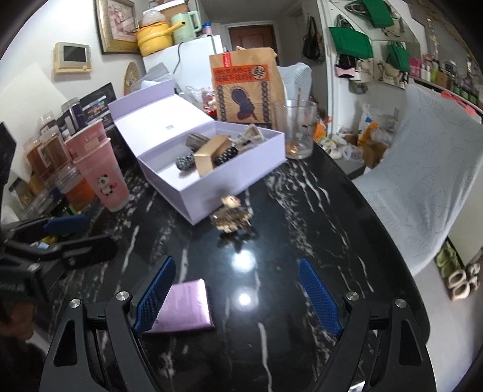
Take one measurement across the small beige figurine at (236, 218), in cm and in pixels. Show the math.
True size ≈ 4.4 cm
Opposite edges: (220, 208), (250, 228)
Apparent size = √((250 − 220)² + (228 − 208)²) = 36 px
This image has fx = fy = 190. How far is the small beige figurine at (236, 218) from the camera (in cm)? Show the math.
Distance from the camera = focal length × true size / apparent size = 190 × 4.4 / 36 = 23.2 cm
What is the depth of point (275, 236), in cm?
22.1
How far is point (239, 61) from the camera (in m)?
0.316
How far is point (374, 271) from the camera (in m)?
0.156
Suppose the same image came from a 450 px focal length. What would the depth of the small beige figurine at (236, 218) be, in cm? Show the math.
Distance from the camera = focal length × true size / apparent size = 450 × 4.4 / 36 = 55.0 cm
